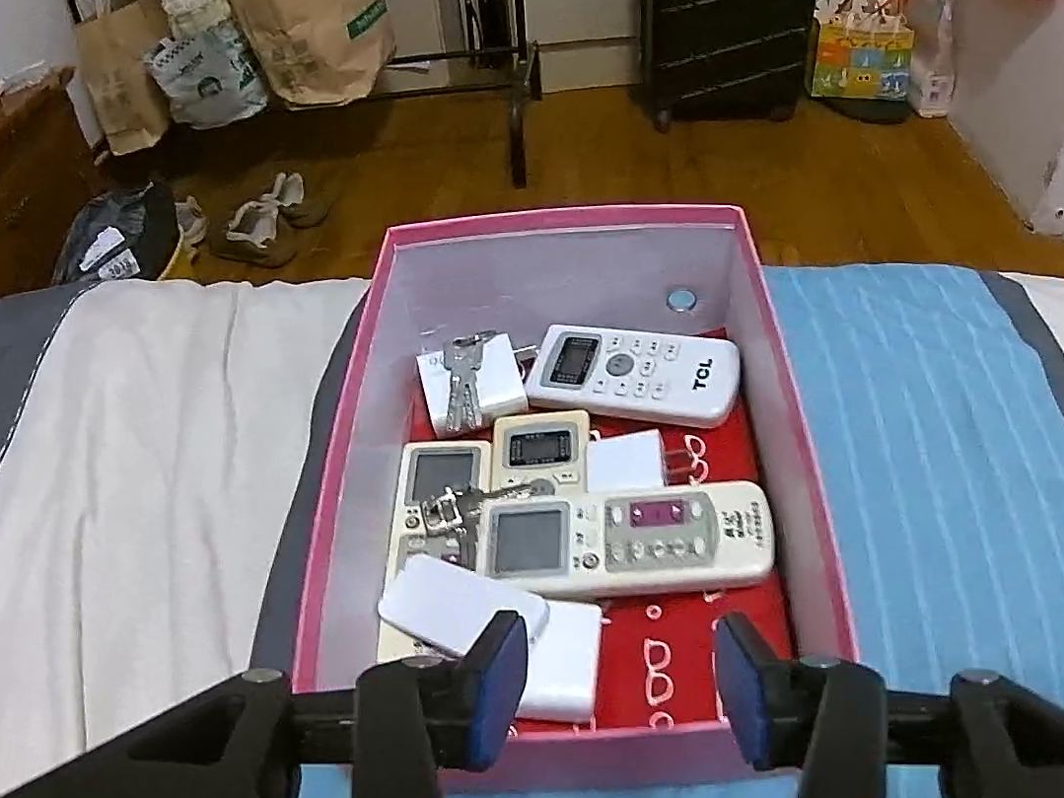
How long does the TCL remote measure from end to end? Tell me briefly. 12.6 cm end to end.
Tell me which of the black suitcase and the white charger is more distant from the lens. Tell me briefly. The black suitcase is further away.
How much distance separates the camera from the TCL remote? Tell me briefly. Depth: 43.4 cm.
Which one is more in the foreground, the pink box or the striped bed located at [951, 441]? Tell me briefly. The pink box is closer.
